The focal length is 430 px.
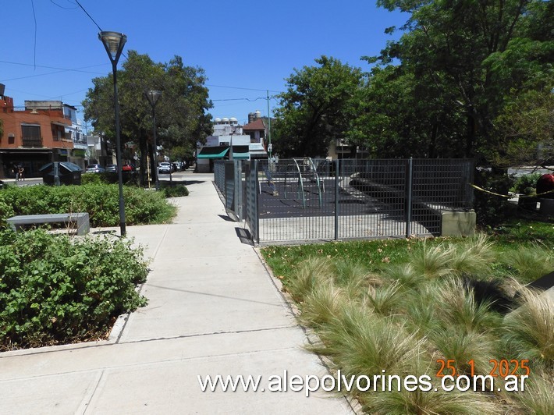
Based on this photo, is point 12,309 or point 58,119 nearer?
point 12,309

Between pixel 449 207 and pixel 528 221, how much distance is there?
127 inches

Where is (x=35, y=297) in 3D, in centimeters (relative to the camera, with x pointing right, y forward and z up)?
(-243, 432, -91)

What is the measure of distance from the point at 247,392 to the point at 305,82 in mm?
32074

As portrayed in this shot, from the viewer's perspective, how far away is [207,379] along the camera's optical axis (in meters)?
3.57

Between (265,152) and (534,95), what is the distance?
4921cm

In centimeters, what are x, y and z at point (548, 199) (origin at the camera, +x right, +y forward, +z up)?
(748, 1180, 23)

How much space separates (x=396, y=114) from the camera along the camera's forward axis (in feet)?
54.9

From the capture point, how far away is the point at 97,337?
176 inches

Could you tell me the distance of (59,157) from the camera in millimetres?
56625

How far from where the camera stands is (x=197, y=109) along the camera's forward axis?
31.5 m

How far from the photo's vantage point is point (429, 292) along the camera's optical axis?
494 centimetres

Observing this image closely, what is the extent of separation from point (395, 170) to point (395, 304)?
196 inches

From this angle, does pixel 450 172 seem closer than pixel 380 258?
No

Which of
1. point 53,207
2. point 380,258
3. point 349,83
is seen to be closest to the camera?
point 380,258

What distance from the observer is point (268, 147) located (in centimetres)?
4631

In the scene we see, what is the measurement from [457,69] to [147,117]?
53.2 feet

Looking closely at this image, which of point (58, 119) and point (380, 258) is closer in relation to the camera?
point (380, 258)

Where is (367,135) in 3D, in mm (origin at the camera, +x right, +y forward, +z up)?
(4057, 19141, 3221)

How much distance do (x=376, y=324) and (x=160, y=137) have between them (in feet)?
81.2

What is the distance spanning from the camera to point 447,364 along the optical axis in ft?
11.7

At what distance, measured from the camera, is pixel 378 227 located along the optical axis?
971cm

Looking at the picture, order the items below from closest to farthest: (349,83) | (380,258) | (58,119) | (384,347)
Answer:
1. (384,347)
2. (380,258)
3. (349,83)
4. (58,119)
